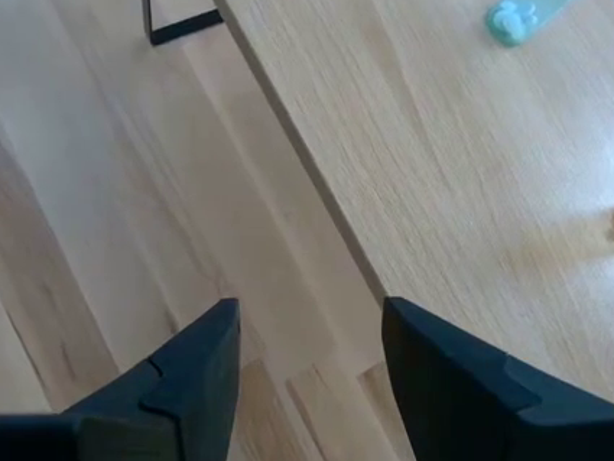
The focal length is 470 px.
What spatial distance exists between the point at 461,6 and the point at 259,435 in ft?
0.890

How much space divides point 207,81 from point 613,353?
0.294 meters

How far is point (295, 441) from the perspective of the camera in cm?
30.5

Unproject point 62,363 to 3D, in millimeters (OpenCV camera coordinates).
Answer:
(-150, 81, 273)

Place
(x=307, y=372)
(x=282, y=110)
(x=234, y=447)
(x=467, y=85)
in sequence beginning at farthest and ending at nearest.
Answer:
(x=307, y=372) → (x=234, y=447) → (x=467, y=85) → (x=282, y=110)

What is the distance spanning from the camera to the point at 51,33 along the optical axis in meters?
0.315

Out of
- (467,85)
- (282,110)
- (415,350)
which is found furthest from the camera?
(467,85)

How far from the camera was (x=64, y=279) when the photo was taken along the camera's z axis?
0.284m

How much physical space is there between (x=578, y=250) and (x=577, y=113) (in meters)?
0.069

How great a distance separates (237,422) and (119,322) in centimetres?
9.9

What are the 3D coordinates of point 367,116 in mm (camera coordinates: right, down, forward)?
(25, -48, 201)

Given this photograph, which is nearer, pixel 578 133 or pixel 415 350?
pixel 415 350

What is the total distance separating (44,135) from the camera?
0.299 metres

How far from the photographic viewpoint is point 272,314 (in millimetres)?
318

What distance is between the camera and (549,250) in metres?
0.214

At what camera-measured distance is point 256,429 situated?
11.78 inches

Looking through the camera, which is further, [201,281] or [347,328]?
[347,328]

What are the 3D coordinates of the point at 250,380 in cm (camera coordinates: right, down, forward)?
(-3.8, 9.9, 30.5)

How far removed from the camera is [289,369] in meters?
0.314

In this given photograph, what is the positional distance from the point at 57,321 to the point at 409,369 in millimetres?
258

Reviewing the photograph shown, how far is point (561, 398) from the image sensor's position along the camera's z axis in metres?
0.063

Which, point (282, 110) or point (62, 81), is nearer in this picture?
point (282, 110)

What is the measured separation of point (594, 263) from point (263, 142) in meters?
0.219
